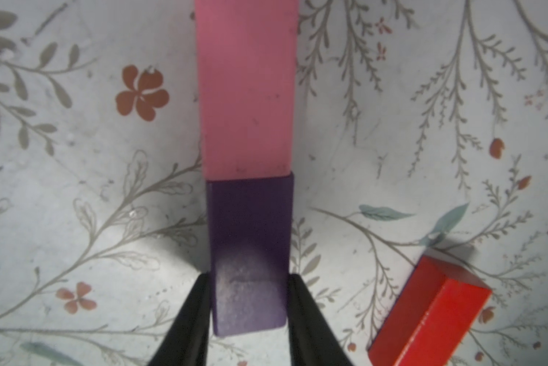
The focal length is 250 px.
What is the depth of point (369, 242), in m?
0.111
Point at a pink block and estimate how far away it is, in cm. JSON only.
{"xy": [238, 103], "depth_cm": 7.0}
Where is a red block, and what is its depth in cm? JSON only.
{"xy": [443, 297], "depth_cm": 10.8}
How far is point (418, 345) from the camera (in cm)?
11.3
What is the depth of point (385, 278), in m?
0.118
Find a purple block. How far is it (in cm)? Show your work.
Position in the image: (248, 204)
Opposite edges: (210, 257), (289, 253)
Apparent size = sqrt((289 - 210)^2 + (257 - 253)^2) = 79 px
True size: about 2.7 cm
Depth = focal length * true size / apparent size = 250 * 2.7 / 79 = 8.5 cm
